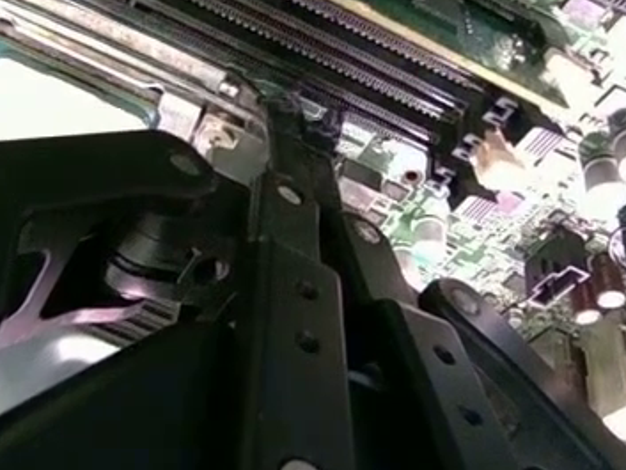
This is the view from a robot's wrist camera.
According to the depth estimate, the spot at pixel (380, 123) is 6 in from the camera.
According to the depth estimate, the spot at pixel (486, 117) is 5 in from the camera.
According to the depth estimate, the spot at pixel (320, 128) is 6 in from the camera.
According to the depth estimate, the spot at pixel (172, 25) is 6 in from the camera.
